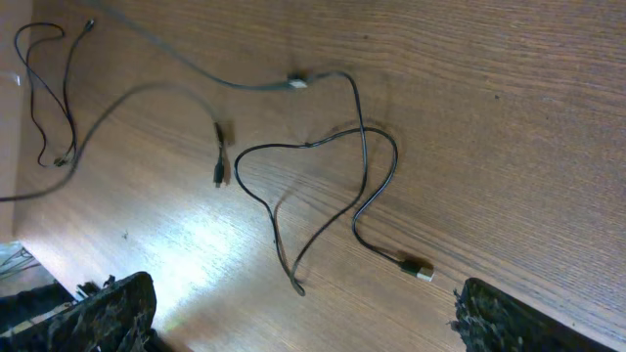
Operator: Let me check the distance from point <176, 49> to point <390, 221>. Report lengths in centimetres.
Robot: 38.8 centimetres
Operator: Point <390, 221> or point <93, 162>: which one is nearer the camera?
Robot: Point <390, 221>
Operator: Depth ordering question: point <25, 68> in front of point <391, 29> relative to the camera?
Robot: No
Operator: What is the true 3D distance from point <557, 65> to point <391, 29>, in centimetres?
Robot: 14.2 centimetres
